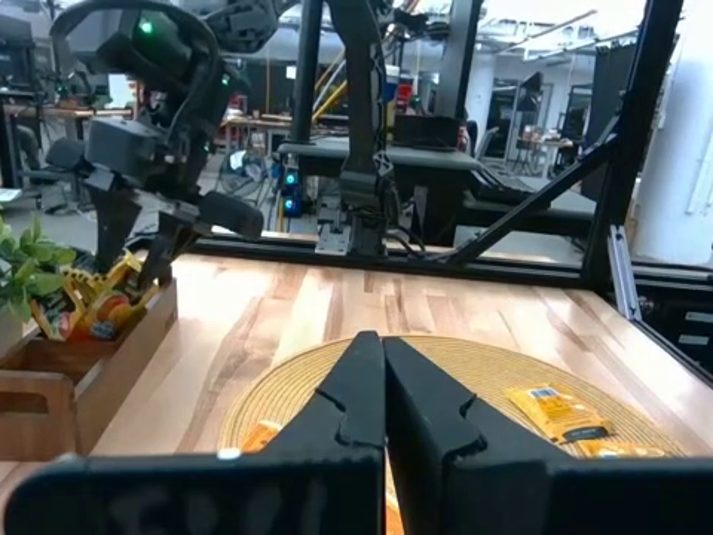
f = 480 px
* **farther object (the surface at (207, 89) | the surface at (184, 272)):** the surface at (184, 272)
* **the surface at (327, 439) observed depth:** 2.4 in
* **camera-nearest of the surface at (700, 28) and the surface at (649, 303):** the surface at (649, 303)
